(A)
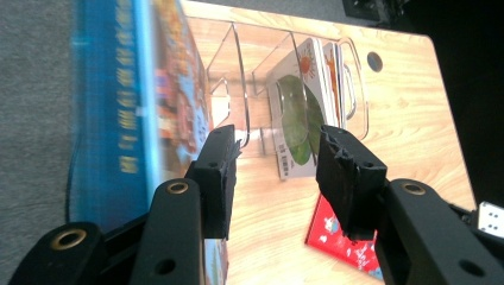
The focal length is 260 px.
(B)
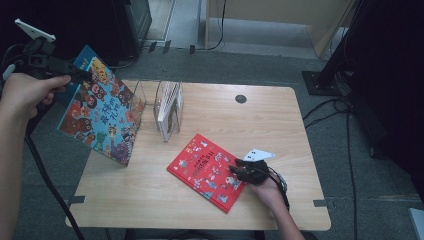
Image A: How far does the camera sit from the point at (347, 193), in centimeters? 8.1 cm
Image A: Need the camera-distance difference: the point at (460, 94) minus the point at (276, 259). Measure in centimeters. 87.0 cm
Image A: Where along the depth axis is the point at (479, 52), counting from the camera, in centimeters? 119.0 cm
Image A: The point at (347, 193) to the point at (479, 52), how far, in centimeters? 157.2 cm
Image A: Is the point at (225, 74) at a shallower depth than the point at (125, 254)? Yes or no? no
